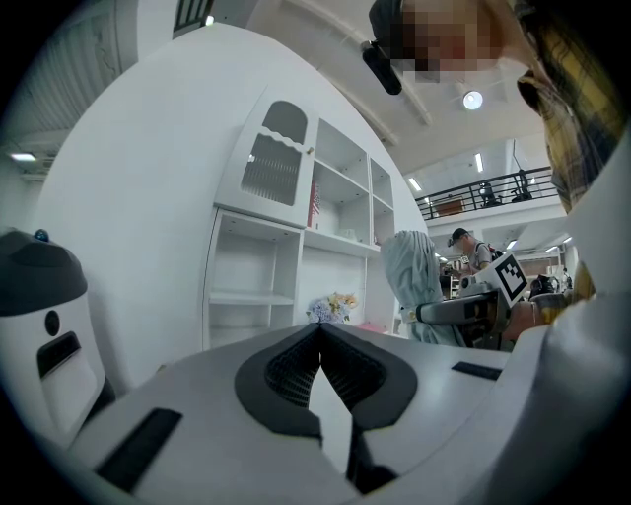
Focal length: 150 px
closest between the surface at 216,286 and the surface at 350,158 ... surface at 216,286
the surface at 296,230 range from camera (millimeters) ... 500
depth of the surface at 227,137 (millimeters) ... 572
